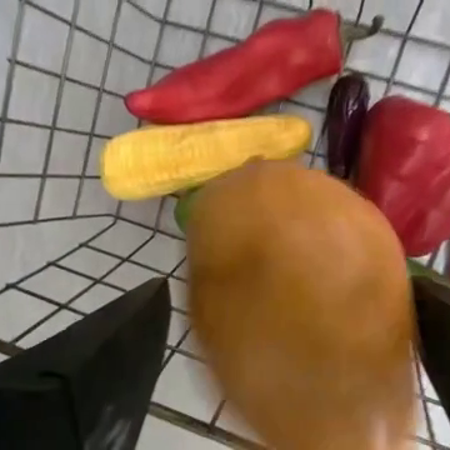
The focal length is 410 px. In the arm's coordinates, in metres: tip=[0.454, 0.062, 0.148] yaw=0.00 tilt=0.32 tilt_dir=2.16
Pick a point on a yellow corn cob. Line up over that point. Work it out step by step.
Yellow corn cob: pixel (203, 155)
Going straight down, the gripper lands at: (290, 295)
Offset right in the image: about -0.054 m
Offset up in the image: about 0.046 m
Image right, in the arm's axes = (cos(yaw), sin(yaw)) = (cos(0.00), sin(0.00)) = (1.000, 0.000)
Image up, in the arm's axes = (-sin(yaw), cos(yaw)) = (0.000, 1.000)
Move = offset right * image right + offset up * image up = -0.054 * (1.000, 0.000) + 0.046 * (0.000, 1.000) = (-0.054, 0.046) m
Target = tip + move = (0.454, 0.062) + (-0.054, 0.046) = (0.400, 0.108) m
Distance to move = sqrt((-0.054)^2 + 0.046^2) = 0.071 m
Lined up to begin with (within 0.02 m)? 0.071 >= 0.02, so no
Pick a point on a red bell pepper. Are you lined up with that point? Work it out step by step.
Red bell pepper: pixel (431, 169)
Going straight down, the gripper lands at: (290, 295)
Offset right in the image: about 0.055 m
Offset up in the image: about 0.038 m
Image right, in the arm's axes = (cos(yaw), sin(yaw)) = (cos(0.00), sin(0.00)) = (1.000, 0.000)
Image up, in the arm's axes = (-sin(yaw), cos(yaw)) = (0.000, 1.000)
Move = offset right * image right + offset up * image up = 0.055 * (1.000, 0.000) + 0.038 * (0.000, 1.000) = (0.055, 0.038) m
Target = tip + move = (0.454, 0.062) + (0.055, 0.038) = (0.509, 0.100) m
Distance to move = sqrt(0.055^2 + 0.038^2) = 0.067 m
Lined up (within 0.02 m)? 0.067 >= 0.02, so no
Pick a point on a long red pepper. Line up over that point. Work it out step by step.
Long red pepper: pixel (236, 69)
Going straight down, the gripper lands at: (290, 295)
Offset right in the image: about -0.039 m
Offset up in the image: about 0.092 m
Image right, in the arm's axes = (cos(yaw), sin(yaw)) = (cos(0.00), sin(0.00)) = (1.000, 0.000)
Image up, in the arm's axes = (-sin(yaw), cos(yaw)) = (0.000, 1.000)
Move = offset right * image right + offset up * image up = -0.039 * (1.000, 0.000) + 0.092 * (0.000, 1.000) = (-0.039, 0.092) m
Target = tip + move = (0.454, 0.062) + (-0.039, 0.092) = (0.415, 0.154) m
Distance to move = sqrt((-0.039)^2 + 0.092^2) = 0.100 m
Lined up to begin with (within 0.02 m)? 0.100 >= 0.02, so no
